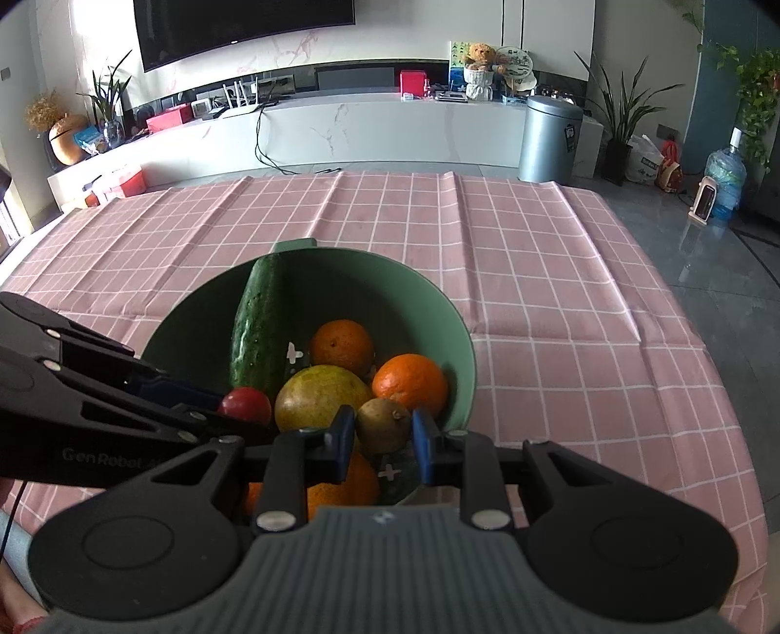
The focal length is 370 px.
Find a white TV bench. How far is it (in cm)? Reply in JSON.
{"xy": [366, 131], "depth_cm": 149.8}
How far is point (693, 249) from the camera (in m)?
1.129
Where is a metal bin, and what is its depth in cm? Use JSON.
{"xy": [548, 139], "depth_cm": 121.5}
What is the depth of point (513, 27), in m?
1.223
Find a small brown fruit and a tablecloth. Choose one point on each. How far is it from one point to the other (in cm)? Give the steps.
Small brown fruit: pixel (383, 424), depth ≈ 13.2 cm
Tablecloth: pixel (560, 272), depth ≈ 35.2 cm
Difference across the image ≈ 20.7 cm
Depth difference = 35.2 - 13.2 = 22.0 cm
Distance = √(difference across the image² + depth difference²) = √(20.7² + 22.0²) = 30.2 cm
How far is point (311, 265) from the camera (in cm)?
25.3
